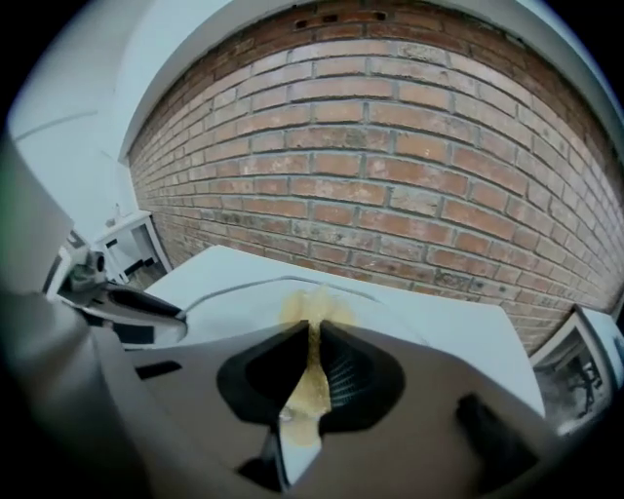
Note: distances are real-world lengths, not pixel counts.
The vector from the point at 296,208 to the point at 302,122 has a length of 22 cm.
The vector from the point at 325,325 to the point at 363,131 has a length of 35 cm.
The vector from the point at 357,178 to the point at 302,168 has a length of 13 cm.
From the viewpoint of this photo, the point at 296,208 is 39 cm away.
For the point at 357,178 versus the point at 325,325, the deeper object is the point at 357,178.
